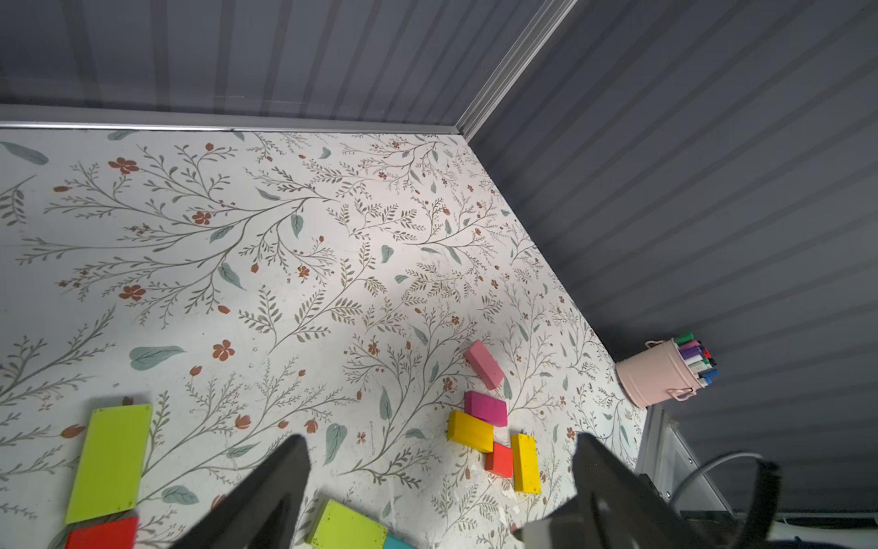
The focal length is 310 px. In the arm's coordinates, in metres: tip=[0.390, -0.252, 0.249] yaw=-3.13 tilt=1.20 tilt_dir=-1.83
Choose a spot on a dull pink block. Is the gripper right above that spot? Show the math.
Dull pink block: at (480, 359)
Spot straight below the gripper: (281, 495)
Gap right in the picture ≈ 0.212 m
Gap up in the picture ≈ 0.151 m
Picture right, in the arm's axes = (cos(yaw), sin(yaw)) = (cos(-3.13), sin(-3.13)) = (-1.000, -0.012)
Picture up, in the arm's axes = (-sin(yaw), cos(yaw)) = (0.012, -1.000)
Move = gap right · picture right + gap up · picture up = 0.212 · (-1.000, -0.012) + 0.151 · (0.012, -1.000) = (-0.210, -0.154) m
Target = tip + move = (0.390, -0.252) + (-0.210, -0.154) = (0.180, -0.406) m
Length of the move = √((-0.210)² + (-0.154)²) = 0.260 m
Lined up (within 0.02 m)? 0.260 ≥ 0.02, so no
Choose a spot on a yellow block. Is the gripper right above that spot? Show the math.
Yellow block: at (471, 431)
Spot straight below the gripper: (281, 495)
Gap right in the picture ≈ 0.191 m
Gap up in the picture ≈ 0.063 m
Picture right, in the arm's axes = (cos(yaw), sin(yaw)) = (cos(-3.13), sin(-3.13)) = (-1.000, -0.012)
Picture up, in the arm's axes = (-sin(yaw), cos(yaw)) = (0.012, -1.000)
Move = gap right · picture right + gap up · picture up = 0.191 · (-1.000, -0.012) + 0.063 · (0.012, -1.000) = (-0.190, -0.065) m
Target = tip + move = (0.390, -0.252) + (-0.190, -0.065) = (0.200, -0.317) m
Length of the move = √((-0.190)² + (-0.065)²) = 0.201 m
Lined up (within 0.02 m)? 0.201 ≥ 0.02, so no
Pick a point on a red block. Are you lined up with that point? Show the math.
Red block: at (498, 460)
Spot straight below the gripper: (281, 495)
Gap right in the picture ≈ 0.230 m
Gap up in the picture ≈ 0.038 m
Picture right, in the arm's axes = (cos(yaw), sin(yaw)) = (cos(-3.13), sin(-3.13)) = (-1.000, -0.012)
Picture up, in the arm's axes = (-sin(yaw), cos(yaw)) = (0.012, -1.000)
Move = gap right · picture right + gap up · picture up = 0.230 · (-1.000, -0.012) + 0.038 · (0.012, -1.000) = (-0.230, -0.041) m
Target = tip + move = (0.390, -0.252) + (-0.230, -0.041) = (0.160, -0.293) m
Length of the move = √((-0.230)² + (-0.041)²) = 0.234 m
Lined up (within 0.02 m)? 0.234 ≥ 0.02, so no
